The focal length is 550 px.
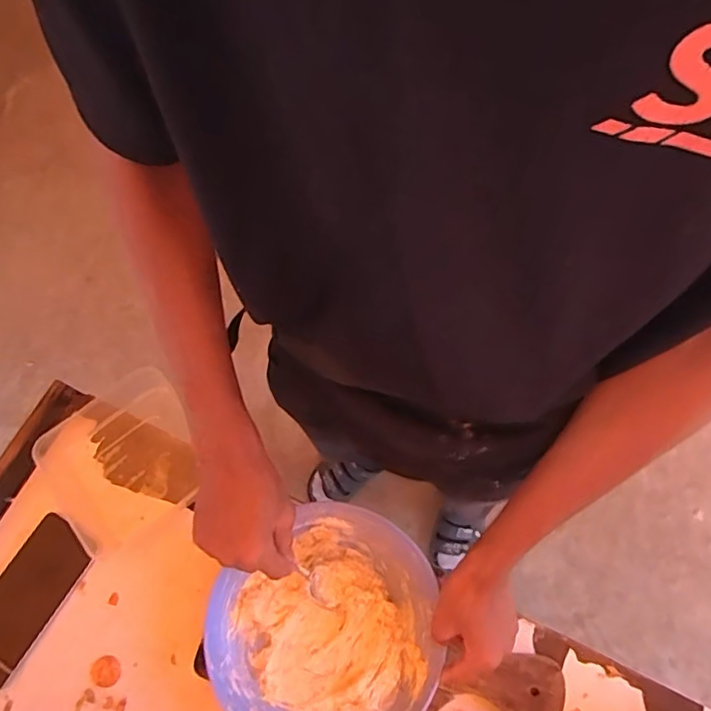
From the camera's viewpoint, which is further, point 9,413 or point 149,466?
point 9,413

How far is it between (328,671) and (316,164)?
0.476m

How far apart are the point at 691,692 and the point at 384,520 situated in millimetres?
1028

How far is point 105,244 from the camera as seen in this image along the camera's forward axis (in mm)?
1662

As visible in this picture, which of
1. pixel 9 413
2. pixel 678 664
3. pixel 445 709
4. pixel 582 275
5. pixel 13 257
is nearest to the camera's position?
pixel 582 275

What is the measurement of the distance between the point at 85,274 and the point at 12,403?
42.2 cm

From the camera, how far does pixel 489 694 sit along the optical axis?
52.2 cm

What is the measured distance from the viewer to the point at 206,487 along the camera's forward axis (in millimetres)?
434

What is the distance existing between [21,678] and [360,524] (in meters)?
0.376

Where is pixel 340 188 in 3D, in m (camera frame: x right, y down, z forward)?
(-0.007, -0.081, 0.265)

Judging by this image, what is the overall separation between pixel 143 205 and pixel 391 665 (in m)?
0.463

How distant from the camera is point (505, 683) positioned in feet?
1.724

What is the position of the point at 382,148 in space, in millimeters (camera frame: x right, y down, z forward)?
(12, -97, 256)

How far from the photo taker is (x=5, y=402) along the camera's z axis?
146.6cm

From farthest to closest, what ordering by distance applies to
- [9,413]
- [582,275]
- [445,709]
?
1. [9,413]
2. [445,709]
3. [582,275]

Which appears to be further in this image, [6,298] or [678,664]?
[6,298]

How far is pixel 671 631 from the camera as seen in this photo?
1172mm

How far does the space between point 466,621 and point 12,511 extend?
50.3 centimetres

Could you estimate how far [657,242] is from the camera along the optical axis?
0.211m

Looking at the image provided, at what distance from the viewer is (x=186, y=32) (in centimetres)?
21.8

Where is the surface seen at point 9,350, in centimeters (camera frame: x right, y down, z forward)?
(-96.0, -1.4, 151.5)

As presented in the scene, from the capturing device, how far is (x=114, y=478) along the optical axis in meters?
0.613

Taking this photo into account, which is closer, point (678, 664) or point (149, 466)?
point (149, 466)
